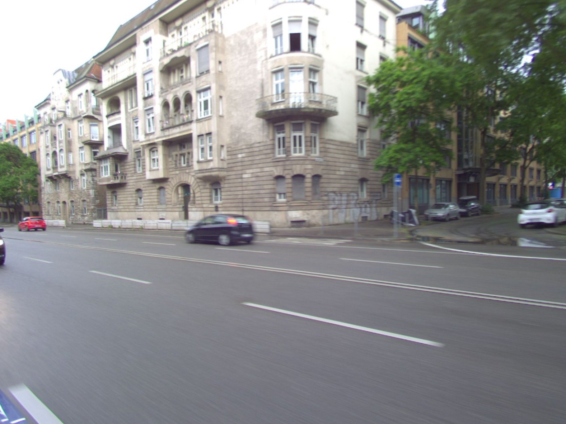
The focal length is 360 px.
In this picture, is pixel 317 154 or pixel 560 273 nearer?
pixel 560 273

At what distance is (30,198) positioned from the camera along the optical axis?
74220mm

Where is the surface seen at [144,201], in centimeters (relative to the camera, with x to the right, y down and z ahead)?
(-1408, -108, 3603)

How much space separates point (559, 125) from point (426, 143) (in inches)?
1349

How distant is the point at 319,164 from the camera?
24.7 meters

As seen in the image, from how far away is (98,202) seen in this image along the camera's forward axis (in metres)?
44.5

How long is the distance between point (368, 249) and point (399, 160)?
13720 millimetres

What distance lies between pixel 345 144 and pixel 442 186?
18697 mm

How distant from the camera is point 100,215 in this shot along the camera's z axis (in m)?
44.7

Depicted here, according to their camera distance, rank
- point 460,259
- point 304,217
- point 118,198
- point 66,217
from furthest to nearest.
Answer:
point 66,217, point 118,198, point 304,217, point 460,259

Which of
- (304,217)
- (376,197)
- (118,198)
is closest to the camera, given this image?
(304,217)

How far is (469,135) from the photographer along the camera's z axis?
4390 centimetres

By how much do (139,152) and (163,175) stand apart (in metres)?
6.27

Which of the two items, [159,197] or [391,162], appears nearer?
[391,162]

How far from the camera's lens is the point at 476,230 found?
20.9 meters

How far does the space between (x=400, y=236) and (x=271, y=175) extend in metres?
10.7

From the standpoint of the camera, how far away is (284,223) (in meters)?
24.5

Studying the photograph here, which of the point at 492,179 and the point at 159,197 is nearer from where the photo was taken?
the point at 159,197

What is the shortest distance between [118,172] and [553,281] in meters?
40.0

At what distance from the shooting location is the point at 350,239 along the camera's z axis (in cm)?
1791

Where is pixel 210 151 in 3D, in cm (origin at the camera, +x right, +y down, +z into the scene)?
(-576, -468, 2833)

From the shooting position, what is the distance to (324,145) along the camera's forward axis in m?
25.1

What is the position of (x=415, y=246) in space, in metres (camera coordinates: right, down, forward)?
(5.39, 1.39, 14.78)
